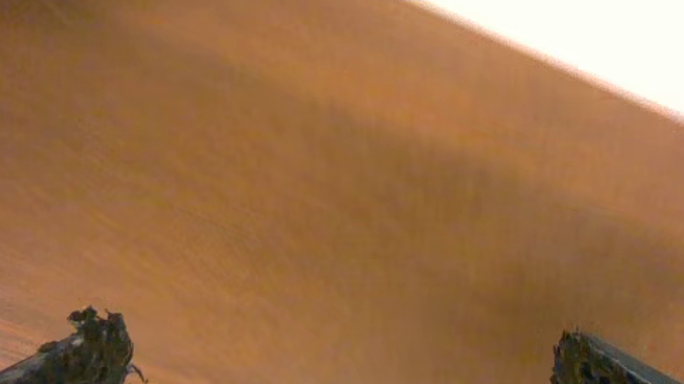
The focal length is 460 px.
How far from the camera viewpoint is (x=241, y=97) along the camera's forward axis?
40.2cm

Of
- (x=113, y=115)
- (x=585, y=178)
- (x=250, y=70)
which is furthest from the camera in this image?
(x=585, y=178)

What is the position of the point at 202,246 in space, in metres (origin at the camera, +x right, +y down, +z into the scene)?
(-0.108, 0.043, 0.361)

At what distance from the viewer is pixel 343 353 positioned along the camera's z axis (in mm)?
357

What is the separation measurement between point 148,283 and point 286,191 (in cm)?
12.6

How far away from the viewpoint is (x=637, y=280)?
420mm

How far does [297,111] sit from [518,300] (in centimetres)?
25.2

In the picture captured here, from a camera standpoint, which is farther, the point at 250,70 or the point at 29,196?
the point at 250,70

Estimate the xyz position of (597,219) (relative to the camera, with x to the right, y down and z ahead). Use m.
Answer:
(0.243, 0.026, 0.430)

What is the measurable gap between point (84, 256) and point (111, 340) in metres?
0.291

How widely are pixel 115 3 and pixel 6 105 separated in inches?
4.90

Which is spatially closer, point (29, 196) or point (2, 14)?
point (29, 196)

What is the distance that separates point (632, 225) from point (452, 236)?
0.613 ft

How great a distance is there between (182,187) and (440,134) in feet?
0.755

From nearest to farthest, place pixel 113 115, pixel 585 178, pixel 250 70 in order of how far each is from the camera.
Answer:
pixel 113 115 → pixel 250 70 → pixel 585 178

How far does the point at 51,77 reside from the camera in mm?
377

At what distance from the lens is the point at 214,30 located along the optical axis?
415 millimetres

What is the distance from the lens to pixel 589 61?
1.490 feet

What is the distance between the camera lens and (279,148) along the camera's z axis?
0.395 m

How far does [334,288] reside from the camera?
37.0cm

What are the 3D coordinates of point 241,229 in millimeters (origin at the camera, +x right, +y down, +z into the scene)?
(-80, 30, 370)

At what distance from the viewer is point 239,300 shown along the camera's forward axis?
35.4 centimetres

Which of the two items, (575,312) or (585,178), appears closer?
(575,312)
